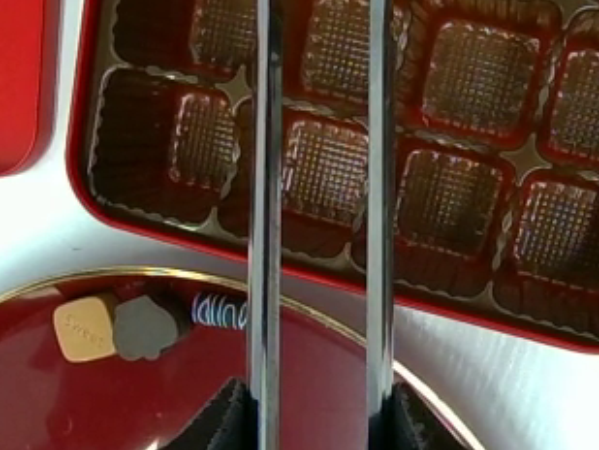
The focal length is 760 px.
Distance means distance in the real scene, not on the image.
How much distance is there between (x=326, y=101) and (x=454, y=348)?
0.10 metres

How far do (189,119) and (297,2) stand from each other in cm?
5.6

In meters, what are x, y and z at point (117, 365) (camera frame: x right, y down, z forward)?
(-0.072, 0.056, 0.301)

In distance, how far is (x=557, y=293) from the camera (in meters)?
0.25

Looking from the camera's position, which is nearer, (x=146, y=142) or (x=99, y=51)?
(x=99, y=51)

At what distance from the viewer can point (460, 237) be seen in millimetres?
258

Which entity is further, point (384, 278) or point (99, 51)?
point (99, 51)

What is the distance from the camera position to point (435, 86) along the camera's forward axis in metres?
0.26

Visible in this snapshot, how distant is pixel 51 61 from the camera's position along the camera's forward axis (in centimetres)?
29.7

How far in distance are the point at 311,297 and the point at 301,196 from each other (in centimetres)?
3.8

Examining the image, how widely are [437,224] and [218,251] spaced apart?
0.258 ft

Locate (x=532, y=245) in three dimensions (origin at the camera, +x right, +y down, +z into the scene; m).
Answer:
(0.078, 0.007, 0.253)

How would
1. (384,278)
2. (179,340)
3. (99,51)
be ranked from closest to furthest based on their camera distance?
(384,278)
(99,51)
(179,340)

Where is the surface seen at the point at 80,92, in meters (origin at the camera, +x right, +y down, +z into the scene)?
(-0.065, -0.039, 0.236)

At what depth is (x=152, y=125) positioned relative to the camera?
0.27 m

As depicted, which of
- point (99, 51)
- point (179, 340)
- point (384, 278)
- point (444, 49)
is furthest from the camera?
point (179, 340)

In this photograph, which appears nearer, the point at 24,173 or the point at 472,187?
the point at 472,187

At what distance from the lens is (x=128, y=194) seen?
0.25 meters

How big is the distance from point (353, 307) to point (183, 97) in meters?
0.10

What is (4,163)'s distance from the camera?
30.6 cm

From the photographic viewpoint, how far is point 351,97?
264 millimetres

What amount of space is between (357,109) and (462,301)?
83 millimetres

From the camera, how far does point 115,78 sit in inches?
9.41
